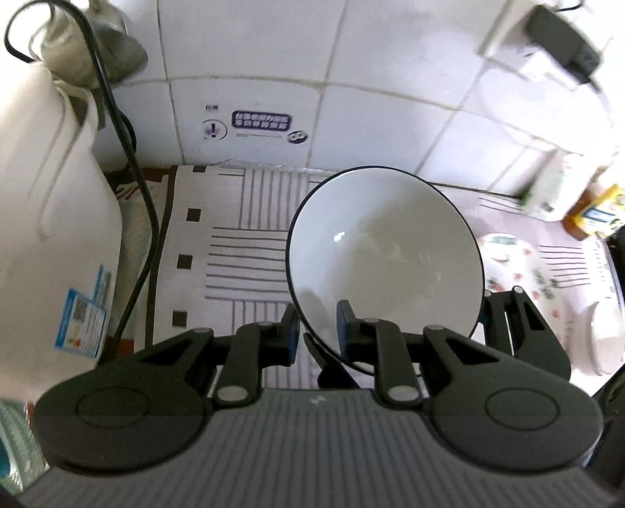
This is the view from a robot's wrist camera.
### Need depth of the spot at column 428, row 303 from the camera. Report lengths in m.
0.188 meters.

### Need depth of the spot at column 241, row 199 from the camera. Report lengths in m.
0.318 meters.

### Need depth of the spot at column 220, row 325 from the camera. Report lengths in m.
0.254 meters.

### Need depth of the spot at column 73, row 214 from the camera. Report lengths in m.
0.151 meters.

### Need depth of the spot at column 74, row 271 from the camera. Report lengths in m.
0.160 meters.

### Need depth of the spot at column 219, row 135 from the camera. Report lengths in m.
0.292 meters.

